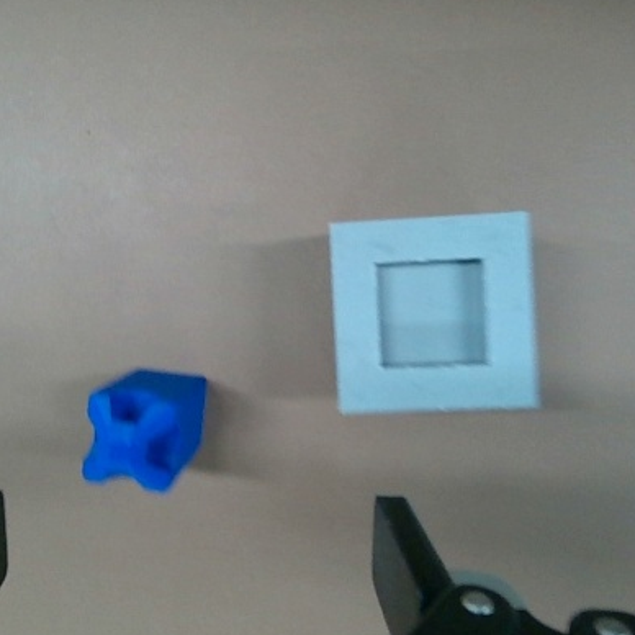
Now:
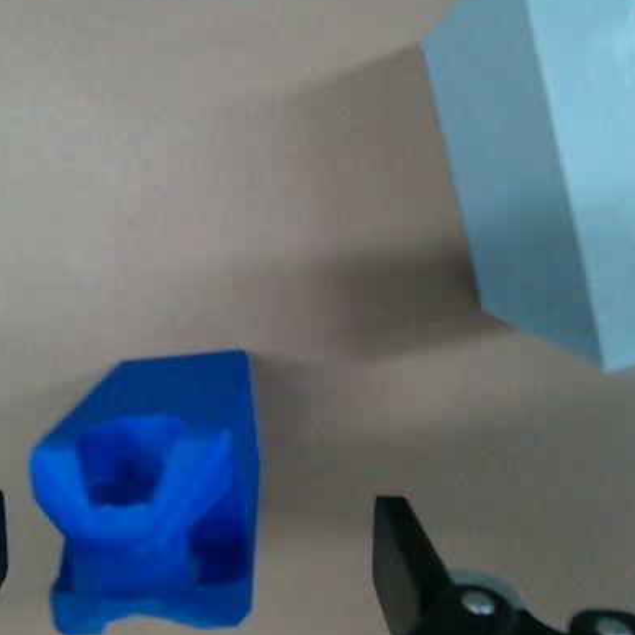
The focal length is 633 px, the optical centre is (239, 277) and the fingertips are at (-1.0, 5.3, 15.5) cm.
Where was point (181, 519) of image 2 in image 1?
[147, 435]
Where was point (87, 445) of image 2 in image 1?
[114, 399]
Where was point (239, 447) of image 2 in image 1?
[184, 416]
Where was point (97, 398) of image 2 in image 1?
[124, 382]
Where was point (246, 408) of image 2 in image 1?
[197, 405]
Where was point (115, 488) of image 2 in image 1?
[122, 417]
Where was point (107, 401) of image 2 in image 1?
[128, 383]
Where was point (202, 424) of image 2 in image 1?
[167, 400]
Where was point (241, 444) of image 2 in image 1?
[186, 415]
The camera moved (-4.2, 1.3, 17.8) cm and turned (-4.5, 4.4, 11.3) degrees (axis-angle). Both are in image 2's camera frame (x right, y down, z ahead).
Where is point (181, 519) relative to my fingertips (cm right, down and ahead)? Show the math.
Match in image 1: (147, 435)
Lens distortion: small
Corrected for the turn = (147, 435) rotated by (4.5, -4.4, -11.3) degrees = (127, 405)
Disparity in y = 405 - 519 = -114 px
Pixels from centre = 405 - 277 = 128 px
Depth = (focal length × move down - pixels from centre × move ahead) / disparity = (633 × 1.3 - 128 × 17.8) / (-114) = (822.9 - 2278.4) / (-114) = -1455.5 / (-114) = 12.8 cm
Right of the camera = (x - centre x) × depth / focal length = (181 - 239) × 12.8 / 633 = -1.2 cm
Down from the camera = (y - centre y) × depth / focal length = (519 - 277) × 12.8 / 633 = 4.9 cm
From the fingertips = (right, down, depth) - fingertips = (-1.2, 4.9, 12.8) - (-1.0, 5.3, 15.5) = (-0.2, -0.4, -2.7) cm
Between the fingers? maybe
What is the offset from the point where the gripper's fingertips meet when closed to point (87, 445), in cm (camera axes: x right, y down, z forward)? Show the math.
Match in image 1: (114, 399)
Lens distortion: small
Corrected for the turn = (114, 399) rotated by (4.5, -4.4, -11.3) degrees = (87, 377)
Disparity in y = 377 - 445 = -68 px
Pixels from centre = 377 - 277 = 100 px
Depth = (focal length × move down - pixels from centre × move ahead) / disparity = (633 × 1.3 - 100 × 17.8) / (-68) = (822.9 - 1780) / (-68) = -957.1 / (-68) = 14.1 cm
Right of the camera = (x - centre x) × depth / focal length = (87 - 239) × 14.1 / 633 = -3.4 cm
Down from the camera = (y - centre y) × depth / focal length = (445 - 277) × 14.1 / 633 = 3.7 cm
From the fingertips = (right, down, depth) - fingertips = (-3.4, 3.7, 14.1) - (-1.0, 5.3, 15.5) = (-2.4, -1.6, -1.4) cm
Between the fingers? maybe
